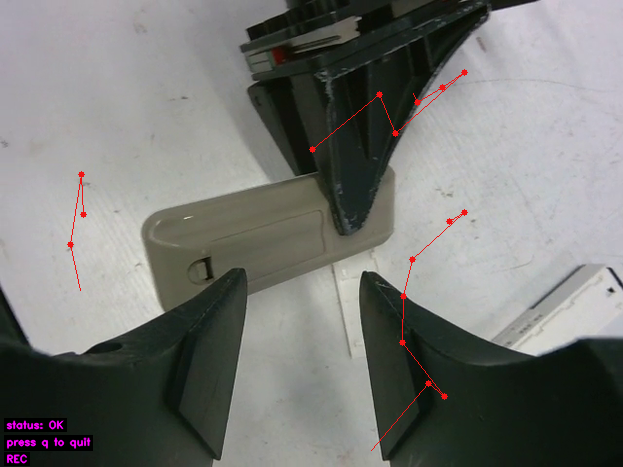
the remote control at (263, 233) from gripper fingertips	31 millimetres
